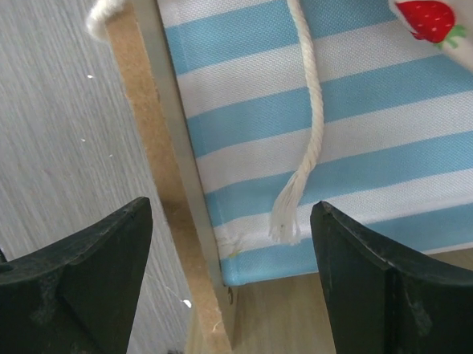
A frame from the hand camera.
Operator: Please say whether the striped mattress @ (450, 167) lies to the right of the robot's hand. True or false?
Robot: True
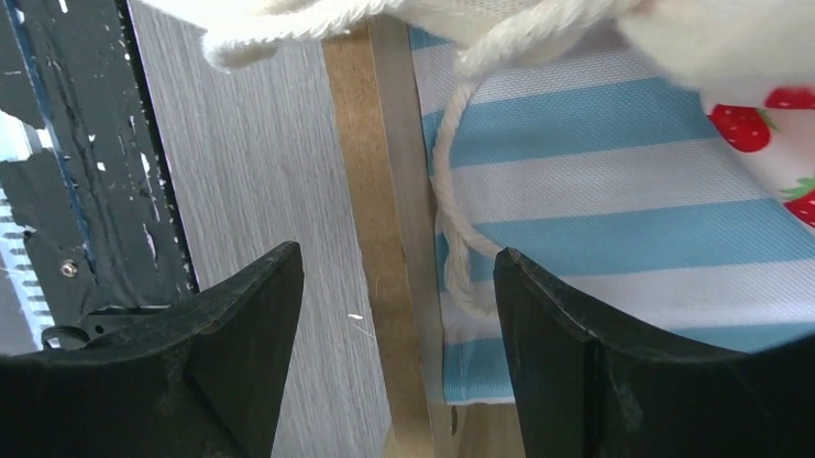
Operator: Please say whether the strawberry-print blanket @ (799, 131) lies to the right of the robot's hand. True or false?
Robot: True
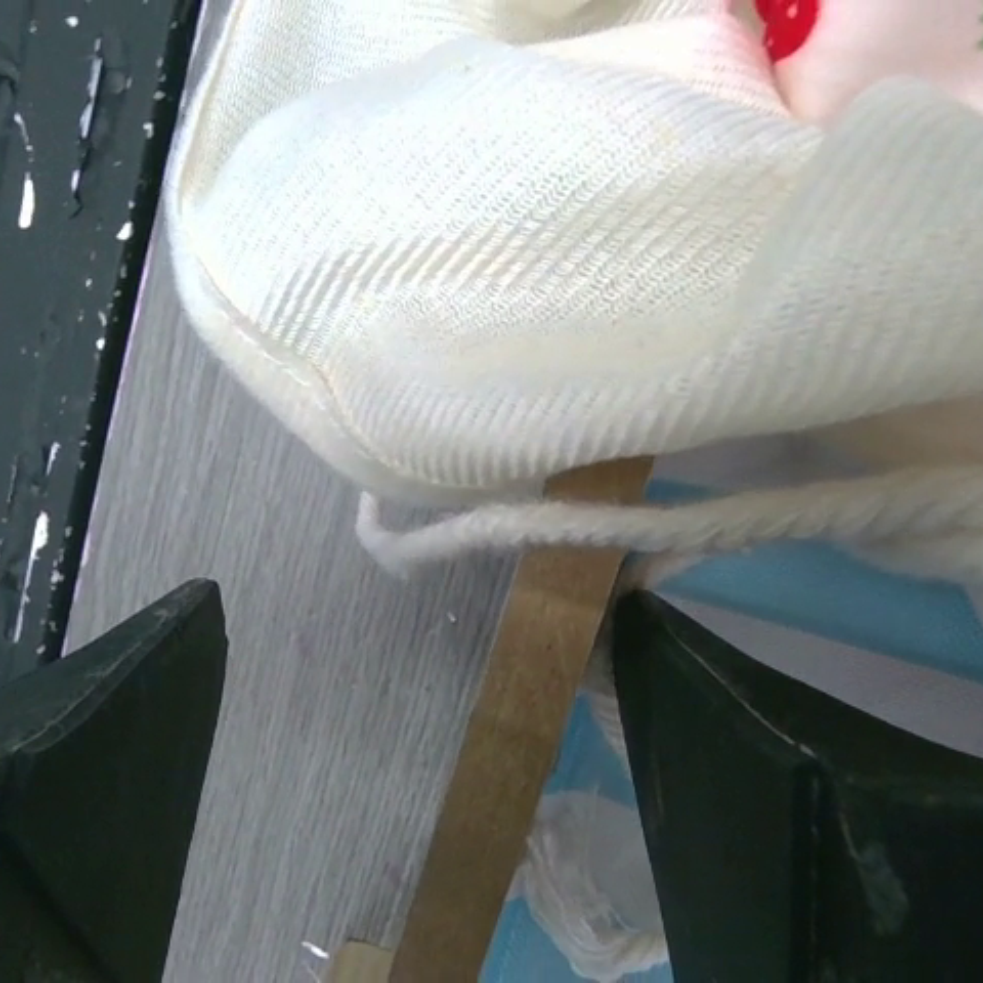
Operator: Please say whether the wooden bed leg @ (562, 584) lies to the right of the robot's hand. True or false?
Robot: True
